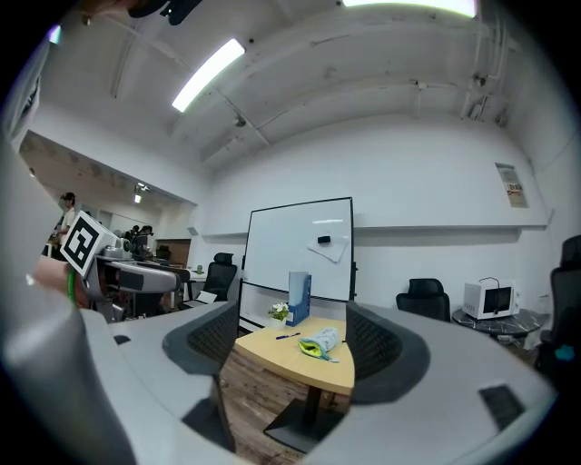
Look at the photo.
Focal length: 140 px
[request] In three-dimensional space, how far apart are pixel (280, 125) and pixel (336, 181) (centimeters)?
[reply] 129.1 centimeters
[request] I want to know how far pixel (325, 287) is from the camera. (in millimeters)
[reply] 1074 millimeters
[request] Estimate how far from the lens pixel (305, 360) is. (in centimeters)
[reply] 39.8 centimeters
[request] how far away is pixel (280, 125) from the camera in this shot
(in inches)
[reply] 68.5 inches
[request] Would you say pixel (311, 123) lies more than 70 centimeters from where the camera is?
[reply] yep
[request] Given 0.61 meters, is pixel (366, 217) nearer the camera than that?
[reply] nope
